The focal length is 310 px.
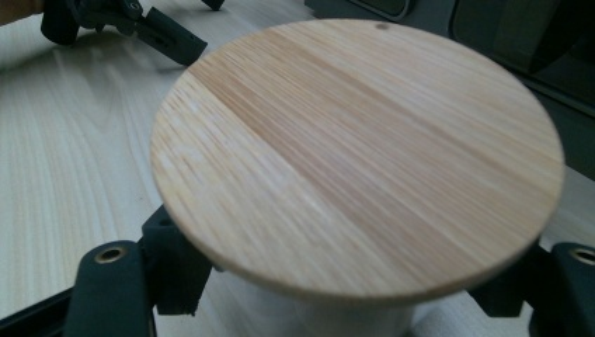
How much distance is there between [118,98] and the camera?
0.696 ft

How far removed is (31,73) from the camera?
0.783 feet

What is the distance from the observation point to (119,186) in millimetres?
161

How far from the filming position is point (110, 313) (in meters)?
0.06

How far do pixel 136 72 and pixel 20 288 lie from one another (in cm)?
16.6

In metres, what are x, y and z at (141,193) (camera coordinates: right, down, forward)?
(-0.080, 0.013, 0.156)

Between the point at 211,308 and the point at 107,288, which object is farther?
the point at 211,308

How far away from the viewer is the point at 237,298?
11.1 centimetres

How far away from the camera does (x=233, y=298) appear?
0.11m

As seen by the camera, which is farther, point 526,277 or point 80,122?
point 80,122

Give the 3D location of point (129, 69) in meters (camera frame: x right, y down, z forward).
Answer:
(-0.132, -0.078, 0.239)

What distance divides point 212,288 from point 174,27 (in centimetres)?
17.5

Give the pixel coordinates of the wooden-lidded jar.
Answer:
(358, 156)

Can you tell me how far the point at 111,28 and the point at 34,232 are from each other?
0.23 metres

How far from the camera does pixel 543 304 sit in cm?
6.8

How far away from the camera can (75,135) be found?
0.19 meters

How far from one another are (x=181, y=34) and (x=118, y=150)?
0.09 m

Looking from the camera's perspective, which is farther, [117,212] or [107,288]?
[117,212]
